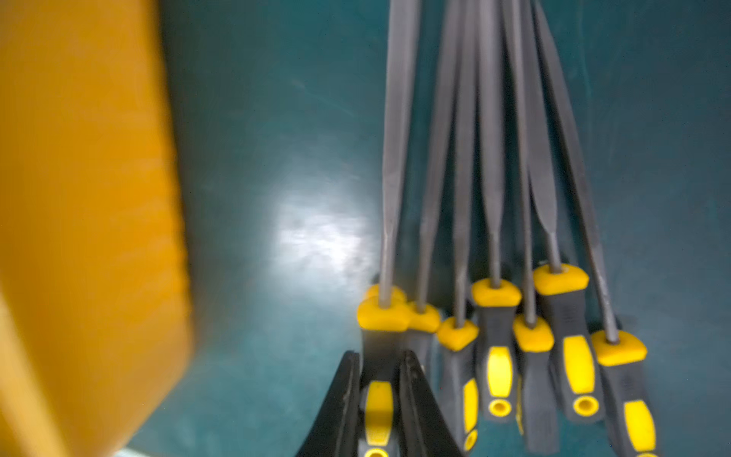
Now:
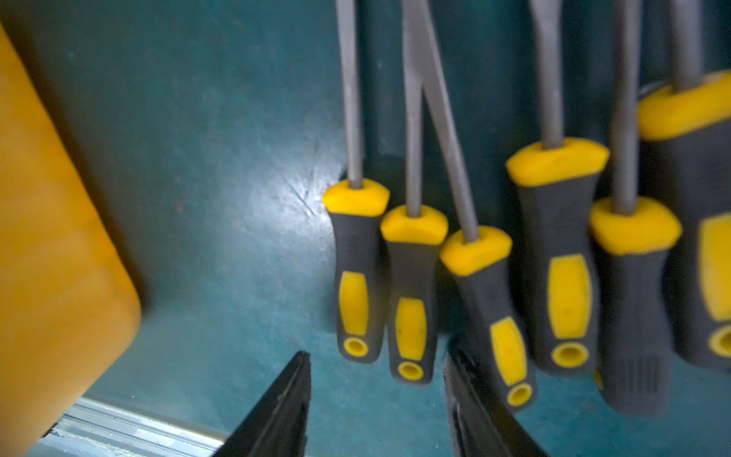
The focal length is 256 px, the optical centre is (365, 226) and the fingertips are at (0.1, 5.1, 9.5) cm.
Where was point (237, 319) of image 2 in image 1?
[269, 365]
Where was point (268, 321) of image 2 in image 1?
[295, 370]
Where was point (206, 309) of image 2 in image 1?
[243, 355]
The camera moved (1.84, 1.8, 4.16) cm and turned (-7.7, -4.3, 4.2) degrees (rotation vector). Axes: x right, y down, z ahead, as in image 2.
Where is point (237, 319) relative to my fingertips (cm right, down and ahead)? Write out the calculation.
Same point in image 1: (269, 365)
Lens distortion: small
Corrected for the turn = (269, 365) rotated by (7.7, 4.3, -4.2) degrees = (304, 326)
Disparity in x = 304 - 237 = 67 px
Pixels from centre = 304 - 365 = -61 px
Depth = (focal length · move right - pixels from centre · move ahead) / disparity = (256 · 1.84 - (-61) · 4.16) / 67 = (471.04 - (-253.76)) / 67 = 724.8 / 67 = 10.8 cm
Right of the camera ≈ -5.4 cm
Down from the camera ≈ 3.7 cm
Offset = (right, down, depth) - fingertips = (-5.4, 3.7, 10.8) - (0.1, 5.1, 9.5) = (-5.5, -1.4, 1.3) cm
Between the fingers? no
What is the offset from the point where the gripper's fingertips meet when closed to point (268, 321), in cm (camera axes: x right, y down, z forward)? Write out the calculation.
Same point in image 1: (295, 370)
Lens distortion: small
Corrected for the turn = (295, 370) rotated by (7.7, 4.3, -4.2) degrees = (328, 329)
Disparity in x = 328 - 268 = 60 px
Pixels from centre = 328 - 365 = -37 px
Depth = (focal length · move right - pixels from centre · move ahead) / disparity = (256 · 1.84 - (-37) · 4.16) / 60 = (471.04 - (-153.92)) / 60 = 624.96 / 60 = 10.4 cm
Right of the camera ≈ -3.9 cm
Down from the camera ≈ 3.6 cm
Offset = (right, down, depth) - fingertips = (-3.9, 3.6, 10.4) - (0.1, 5.1, 9.5) = (-4.0, -1.5, 0.9) cm
Between the fingers? maybe
